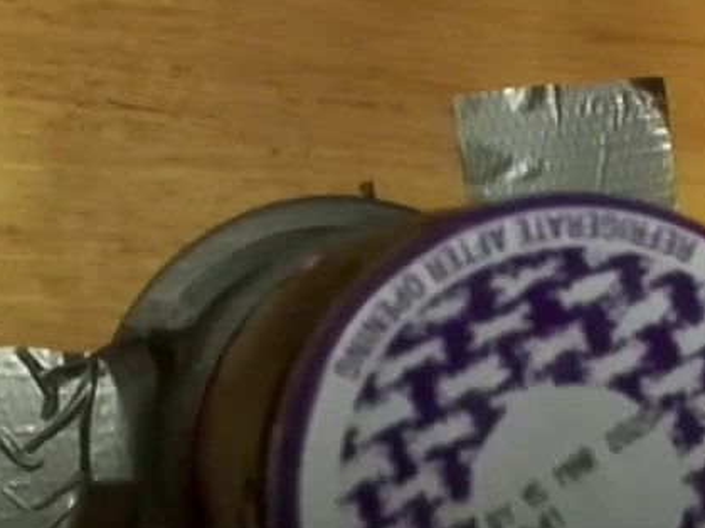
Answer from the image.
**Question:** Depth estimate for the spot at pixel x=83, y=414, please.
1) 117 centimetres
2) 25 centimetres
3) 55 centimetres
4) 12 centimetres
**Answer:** 2

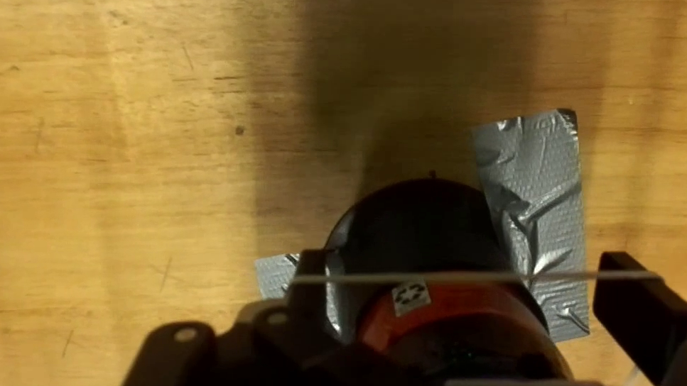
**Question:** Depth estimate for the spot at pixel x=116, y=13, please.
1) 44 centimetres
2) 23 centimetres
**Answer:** 2

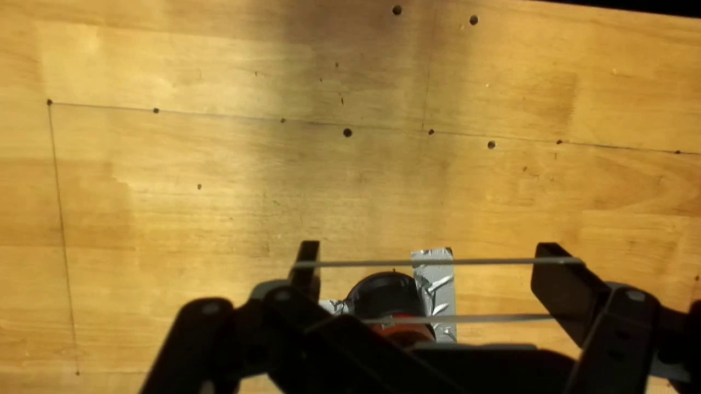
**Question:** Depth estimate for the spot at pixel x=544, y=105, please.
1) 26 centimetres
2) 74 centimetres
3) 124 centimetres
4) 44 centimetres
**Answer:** 4

